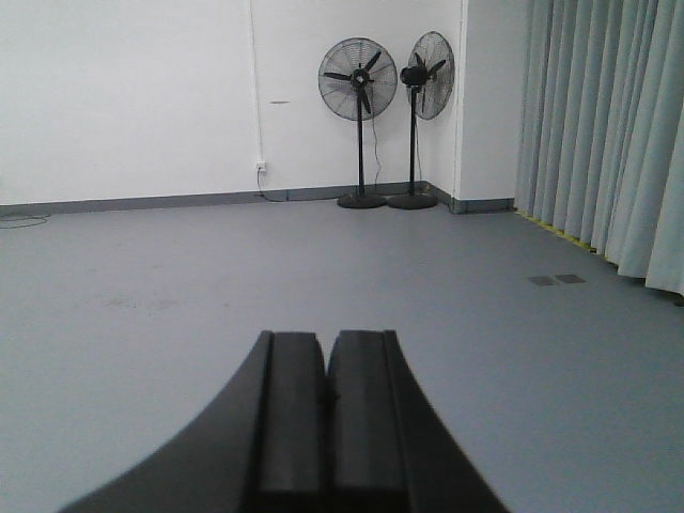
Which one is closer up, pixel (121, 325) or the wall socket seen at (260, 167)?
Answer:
Pixel (121, 325) is closer to the camera.
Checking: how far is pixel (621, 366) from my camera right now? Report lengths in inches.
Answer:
Estimated at 71.8 inches.
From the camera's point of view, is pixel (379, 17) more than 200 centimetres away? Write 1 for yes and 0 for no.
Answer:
1
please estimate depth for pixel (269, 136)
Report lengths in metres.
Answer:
4.240 metres, roughly.
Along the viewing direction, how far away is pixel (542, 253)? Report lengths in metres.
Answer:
The depth is 2.916 metres.
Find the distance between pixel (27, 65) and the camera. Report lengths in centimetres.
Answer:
Maybe 393.5 centimetres.
